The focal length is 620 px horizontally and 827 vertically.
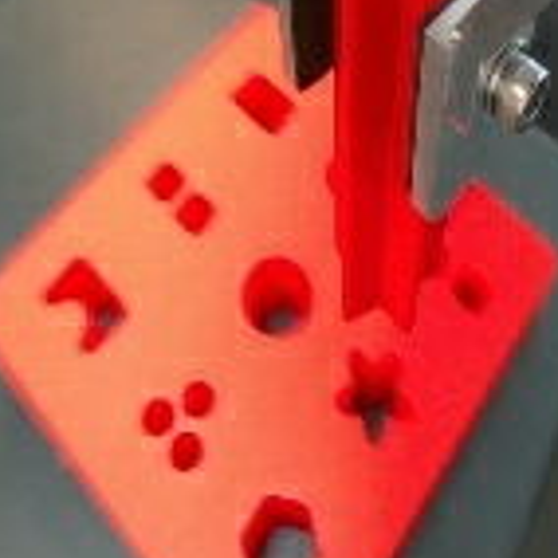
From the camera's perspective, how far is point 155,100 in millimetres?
452

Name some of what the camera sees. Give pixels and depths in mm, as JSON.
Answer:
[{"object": "board", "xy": [139, 320], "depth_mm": 334}]

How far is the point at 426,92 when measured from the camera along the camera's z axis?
0.11 metres

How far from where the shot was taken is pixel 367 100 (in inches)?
5.38

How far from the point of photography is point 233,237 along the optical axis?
34.8cm

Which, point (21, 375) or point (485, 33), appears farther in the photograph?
point (21, 375)

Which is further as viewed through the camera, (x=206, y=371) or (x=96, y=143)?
(x=96, y=143)

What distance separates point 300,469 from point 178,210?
133mm

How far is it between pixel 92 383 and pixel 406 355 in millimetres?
160

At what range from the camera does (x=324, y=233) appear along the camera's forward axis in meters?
0.34

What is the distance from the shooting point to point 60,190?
430 mm

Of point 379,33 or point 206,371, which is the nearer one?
point 379,33

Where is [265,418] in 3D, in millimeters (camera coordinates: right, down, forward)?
(-6, 52, 310)

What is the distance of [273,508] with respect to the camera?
311 mm

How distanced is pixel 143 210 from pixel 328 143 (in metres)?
0.11

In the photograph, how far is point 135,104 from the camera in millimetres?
452

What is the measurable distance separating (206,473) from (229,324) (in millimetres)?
59

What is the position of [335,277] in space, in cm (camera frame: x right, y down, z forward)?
(3.1, -0.1, 33.3)
